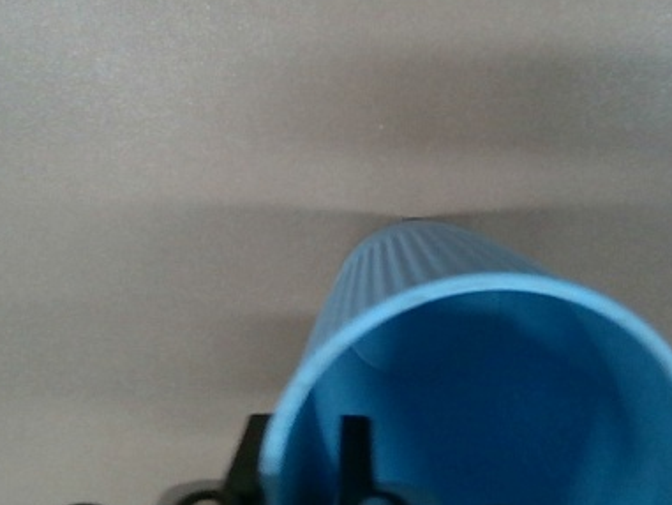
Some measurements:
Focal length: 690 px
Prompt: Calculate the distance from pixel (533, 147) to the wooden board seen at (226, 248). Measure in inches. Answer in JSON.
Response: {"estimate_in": null}

Prompt: I'd like to know the distance between the cup seen at (521, 394) and pixel (614, 103). Measure in inches. Answer in JSON.
Response: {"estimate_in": 4}

